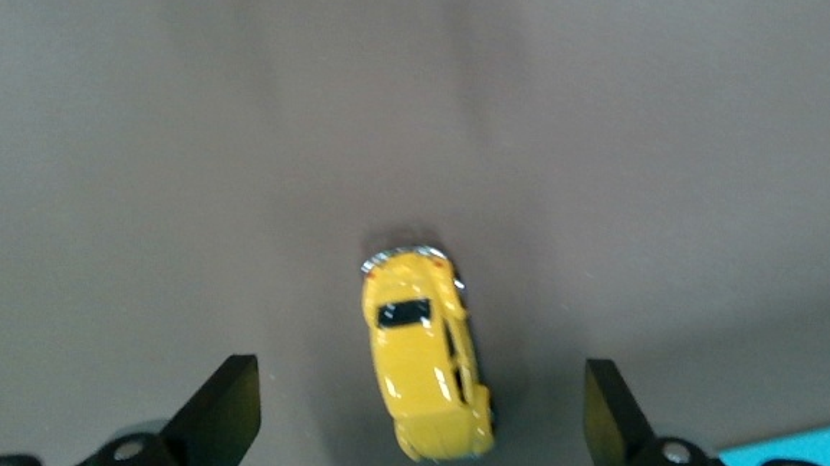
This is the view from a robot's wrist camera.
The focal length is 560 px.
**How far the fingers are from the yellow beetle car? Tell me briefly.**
About 3.3 in.

